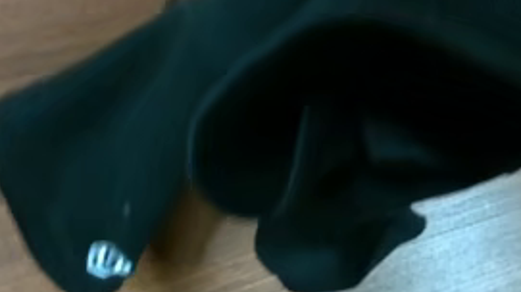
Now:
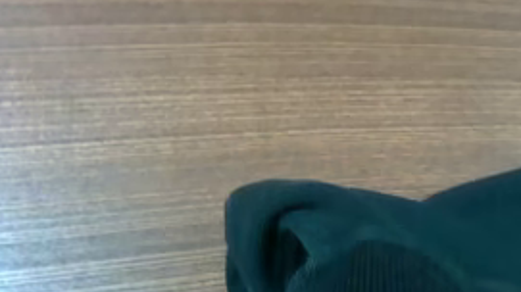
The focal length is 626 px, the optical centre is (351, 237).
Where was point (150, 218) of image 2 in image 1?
out of view
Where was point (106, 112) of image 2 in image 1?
out of view
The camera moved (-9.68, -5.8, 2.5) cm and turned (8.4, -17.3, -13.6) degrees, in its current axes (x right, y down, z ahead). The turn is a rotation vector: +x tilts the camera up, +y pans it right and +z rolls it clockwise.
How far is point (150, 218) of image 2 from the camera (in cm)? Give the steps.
Match in image 1: out of view, so can't triangulate
Estimated depth ≈ 34.1 cm
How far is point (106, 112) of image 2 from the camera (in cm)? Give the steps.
Match in image 1: out of view, so can't triangulate
Estimated depth ≈ 35.1 cm
